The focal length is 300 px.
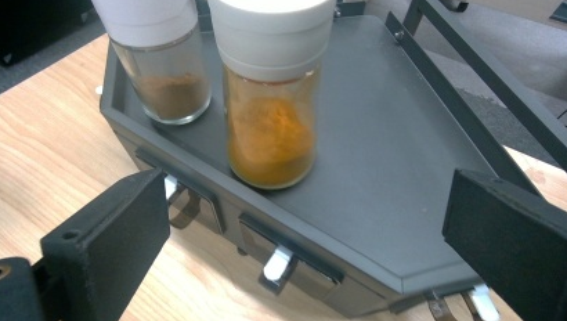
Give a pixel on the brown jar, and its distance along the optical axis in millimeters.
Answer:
(159, 61), 187 millimeters

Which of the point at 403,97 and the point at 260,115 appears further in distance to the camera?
the point at 403,97

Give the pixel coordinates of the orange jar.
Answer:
(271, 97)

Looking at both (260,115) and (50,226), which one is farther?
(50,226)

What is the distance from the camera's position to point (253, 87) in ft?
0.467

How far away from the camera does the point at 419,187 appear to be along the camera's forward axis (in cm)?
22.1

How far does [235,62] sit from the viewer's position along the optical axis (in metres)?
0.132

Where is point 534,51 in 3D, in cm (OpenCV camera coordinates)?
(131.5, -57.0, 158.7)

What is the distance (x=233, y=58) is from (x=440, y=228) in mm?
173

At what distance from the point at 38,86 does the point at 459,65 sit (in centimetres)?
166.9

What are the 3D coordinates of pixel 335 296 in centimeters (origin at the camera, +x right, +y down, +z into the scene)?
(4.0, 10.5, 23.3)

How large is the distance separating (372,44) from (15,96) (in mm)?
481

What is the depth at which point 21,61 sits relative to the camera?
133.6 cm

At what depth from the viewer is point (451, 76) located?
56.73 inches

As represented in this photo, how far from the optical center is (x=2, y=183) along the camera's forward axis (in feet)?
1.109

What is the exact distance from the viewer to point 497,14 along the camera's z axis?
5.889 ft

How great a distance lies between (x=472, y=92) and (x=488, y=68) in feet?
4.564

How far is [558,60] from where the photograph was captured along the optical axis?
1552 mm

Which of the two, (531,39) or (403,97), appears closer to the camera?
(403,97)
